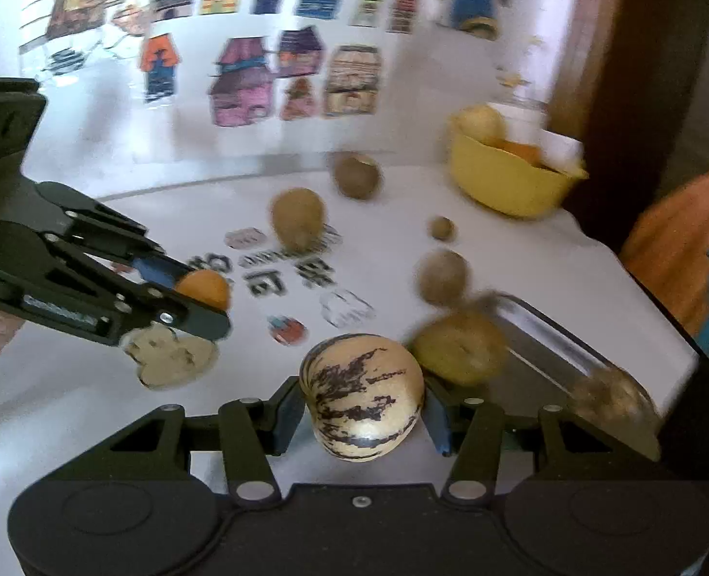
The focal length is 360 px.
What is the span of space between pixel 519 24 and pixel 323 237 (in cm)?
48.8

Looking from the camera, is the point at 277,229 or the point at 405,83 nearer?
the point at 277,229

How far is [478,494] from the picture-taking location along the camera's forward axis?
5.1 centimetres

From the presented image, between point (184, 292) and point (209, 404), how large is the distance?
80 mm

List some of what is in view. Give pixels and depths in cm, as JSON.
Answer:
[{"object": "metal tray", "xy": [552, 336], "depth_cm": 29.2}, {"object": "orange", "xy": [204, 288], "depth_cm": 19.0}]

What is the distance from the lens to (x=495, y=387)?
0.25m

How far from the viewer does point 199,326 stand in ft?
0.60

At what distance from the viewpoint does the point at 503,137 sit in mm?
404

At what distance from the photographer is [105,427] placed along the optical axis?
18.6 cm

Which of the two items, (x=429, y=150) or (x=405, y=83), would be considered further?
(x=429, y=150)

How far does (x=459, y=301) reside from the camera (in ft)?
1.06

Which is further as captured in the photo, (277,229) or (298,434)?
(277,229)

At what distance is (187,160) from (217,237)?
136mm

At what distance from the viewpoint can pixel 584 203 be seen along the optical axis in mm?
596

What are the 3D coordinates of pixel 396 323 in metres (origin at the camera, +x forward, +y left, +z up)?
(0.296, -0.034, -0.029)

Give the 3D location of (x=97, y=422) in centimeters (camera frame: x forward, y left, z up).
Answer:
(18.6, 17.4, -8.8)

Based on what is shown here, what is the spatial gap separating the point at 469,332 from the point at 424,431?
0.236 feet

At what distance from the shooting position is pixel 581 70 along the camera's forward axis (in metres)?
0.40
